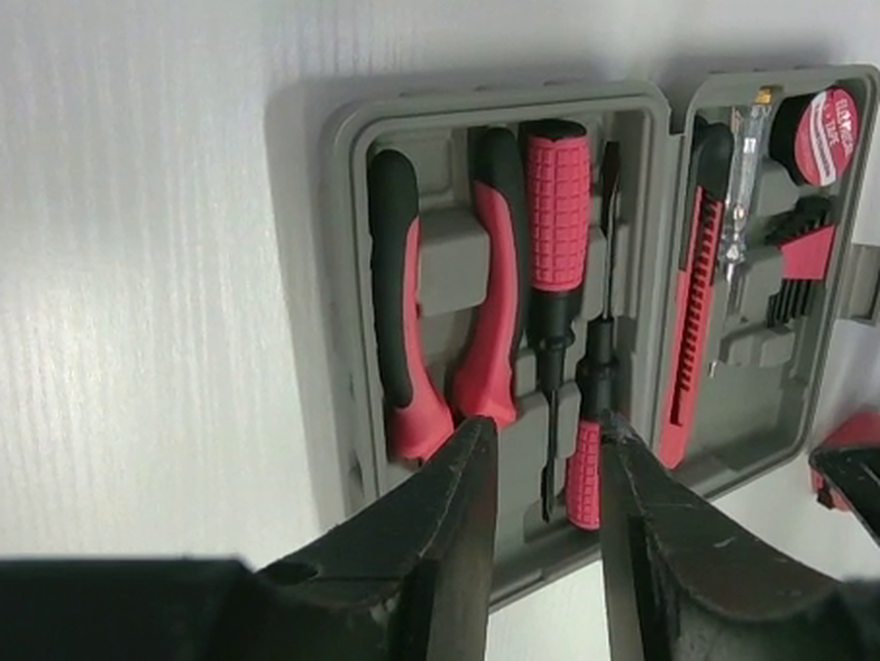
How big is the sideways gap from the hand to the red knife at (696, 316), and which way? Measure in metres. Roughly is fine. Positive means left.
-0.06

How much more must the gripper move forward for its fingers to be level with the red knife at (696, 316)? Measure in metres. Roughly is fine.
0.13

